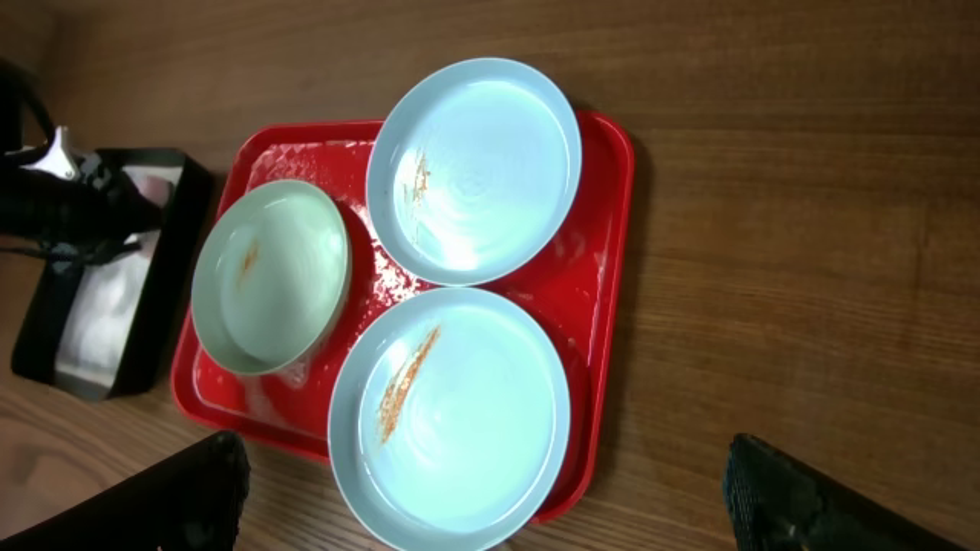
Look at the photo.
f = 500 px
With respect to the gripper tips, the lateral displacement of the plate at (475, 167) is 0.011 m to the left.
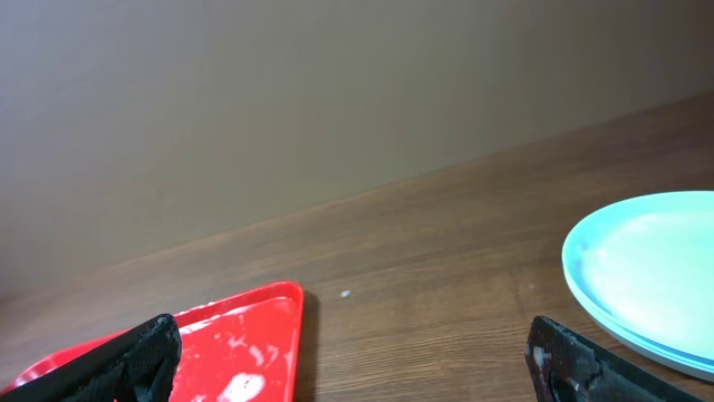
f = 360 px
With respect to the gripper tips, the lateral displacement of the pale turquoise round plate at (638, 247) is 0.257 m to the right.
